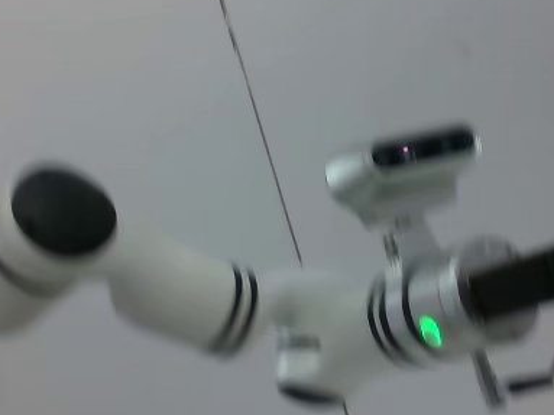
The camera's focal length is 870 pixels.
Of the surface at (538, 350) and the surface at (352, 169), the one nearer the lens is the surface at (352, 169).
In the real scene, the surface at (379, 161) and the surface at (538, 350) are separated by 19.5 inches, point to point.
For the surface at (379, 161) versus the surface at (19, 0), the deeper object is the surface at (19, 0).
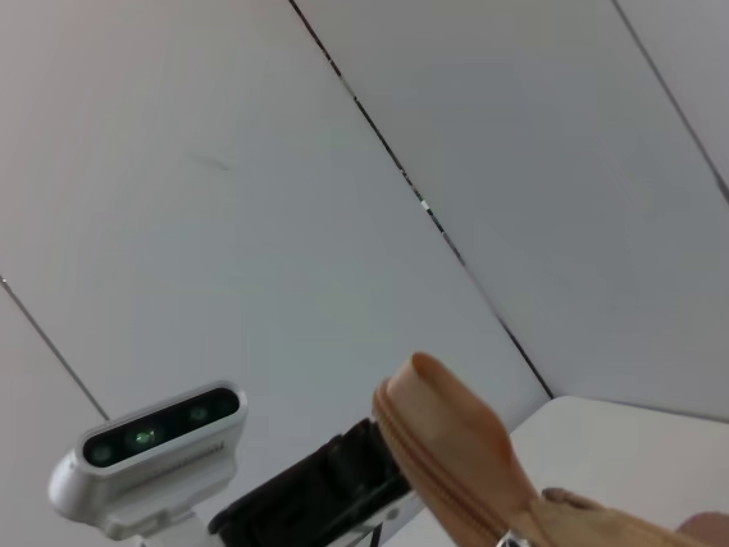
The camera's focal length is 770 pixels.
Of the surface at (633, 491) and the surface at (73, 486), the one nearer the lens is the surface at (73, 486).
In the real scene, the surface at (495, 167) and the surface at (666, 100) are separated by 9.0 inches, point to point.
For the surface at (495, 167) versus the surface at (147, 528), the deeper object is the surface at (495, 167).
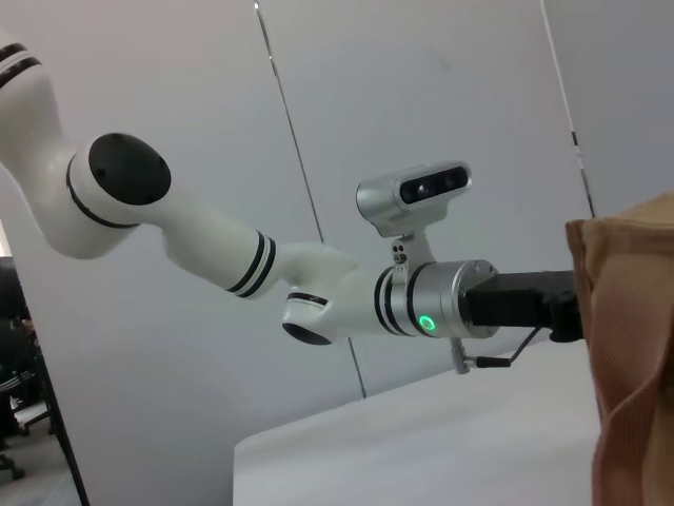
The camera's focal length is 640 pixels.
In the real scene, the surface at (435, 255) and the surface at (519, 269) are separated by 5.2 inches, point to point.
